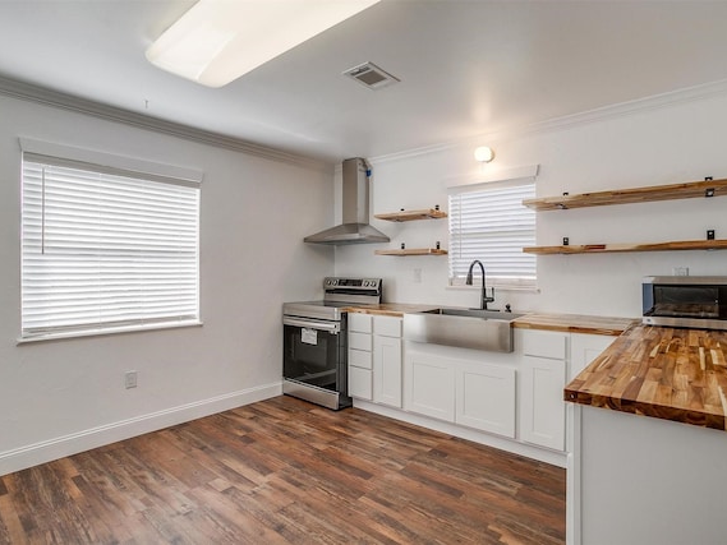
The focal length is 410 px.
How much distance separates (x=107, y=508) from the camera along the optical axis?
2.18 metres

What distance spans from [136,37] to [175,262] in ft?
5.87

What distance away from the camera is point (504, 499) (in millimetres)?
2242

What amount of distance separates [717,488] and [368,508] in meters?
1.60

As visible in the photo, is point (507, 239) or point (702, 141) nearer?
point (702, 141)

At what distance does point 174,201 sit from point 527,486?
3256mm

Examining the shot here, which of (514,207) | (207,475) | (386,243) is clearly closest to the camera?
(207,475)

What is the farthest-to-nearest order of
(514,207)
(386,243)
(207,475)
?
(386,243) → (514,207) → (207,475)

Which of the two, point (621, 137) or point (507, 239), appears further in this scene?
point (507, 239)

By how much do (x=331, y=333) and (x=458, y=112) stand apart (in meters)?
2.12

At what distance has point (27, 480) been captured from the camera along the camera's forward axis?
97.0 inches

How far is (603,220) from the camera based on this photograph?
2.93 metres

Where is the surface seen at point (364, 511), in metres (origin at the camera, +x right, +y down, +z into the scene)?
(0.01, 1.24, 2.14)

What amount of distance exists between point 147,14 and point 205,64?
377mm

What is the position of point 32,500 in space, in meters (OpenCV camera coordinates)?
(-1.80, 1.24, 2.25)

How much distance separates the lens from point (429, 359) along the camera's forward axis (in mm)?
3195

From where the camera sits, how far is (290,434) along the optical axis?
314 cm

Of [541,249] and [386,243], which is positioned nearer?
[541,249]

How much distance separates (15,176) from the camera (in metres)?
2.59

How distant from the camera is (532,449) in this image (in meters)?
2.76

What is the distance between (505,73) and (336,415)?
287 cm

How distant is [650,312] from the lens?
246 cm

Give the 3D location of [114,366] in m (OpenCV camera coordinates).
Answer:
(-1.82, 0.69, 3.02)
